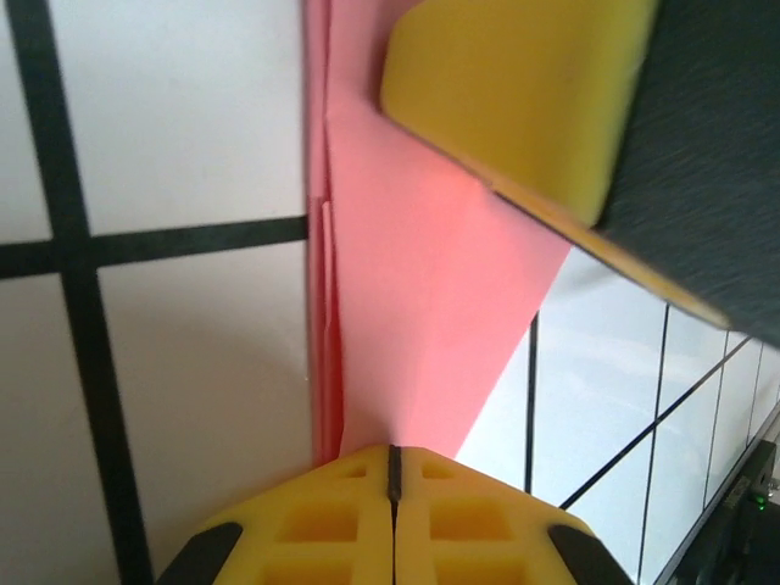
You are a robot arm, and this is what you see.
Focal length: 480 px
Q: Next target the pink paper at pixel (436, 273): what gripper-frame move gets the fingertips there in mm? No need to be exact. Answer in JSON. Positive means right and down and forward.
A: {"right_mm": 8, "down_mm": -33, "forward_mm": 21}
